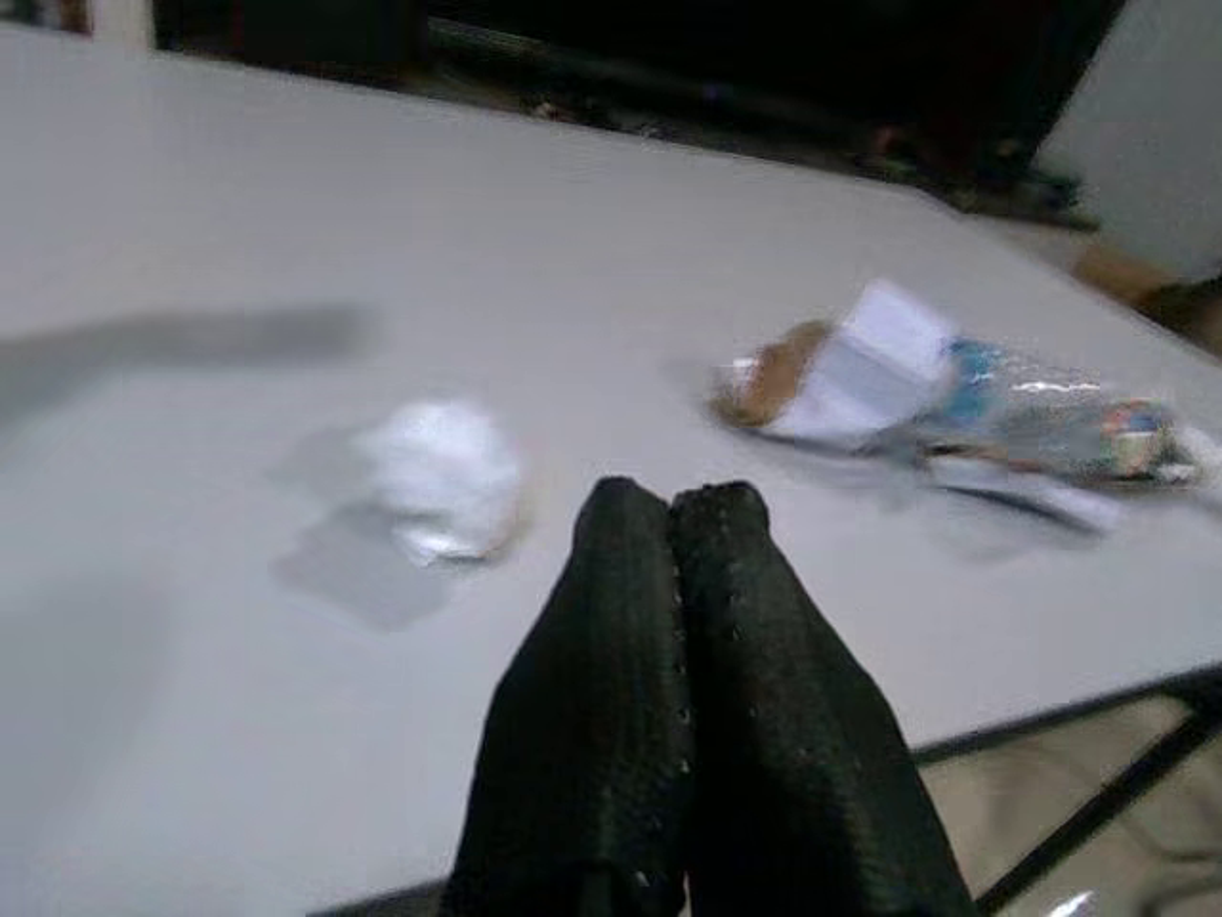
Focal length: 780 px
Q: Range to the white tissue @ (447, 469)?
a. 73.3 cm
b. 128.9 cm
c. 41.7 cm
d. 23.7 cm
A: d.
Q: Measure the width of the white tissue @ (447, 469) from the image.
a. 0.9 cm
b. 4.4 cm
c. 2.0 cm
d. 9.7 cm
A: b.
